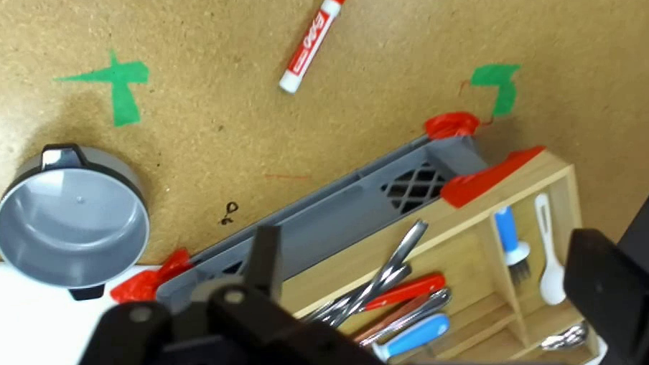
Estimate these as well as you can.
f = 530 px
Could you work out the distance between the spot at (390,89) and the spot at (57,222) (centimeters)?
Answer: 35.8 cm
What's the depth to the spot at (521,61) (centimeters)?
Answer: 59.8 cm
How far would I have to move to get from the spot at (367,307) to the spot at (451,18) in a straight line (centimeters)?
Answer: 30.6 cm
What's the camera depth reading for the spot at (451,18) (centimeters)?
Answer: 54.5 cm
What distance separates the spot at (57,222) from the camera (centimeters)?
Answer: 50.9 cm
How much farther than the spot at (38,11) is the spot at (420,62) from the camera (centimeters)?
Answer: 13.2 cm
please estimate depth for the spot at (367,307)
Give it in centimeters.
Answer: 50.0 cm
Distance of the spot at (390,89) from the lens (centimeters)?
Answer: 56.2 cm
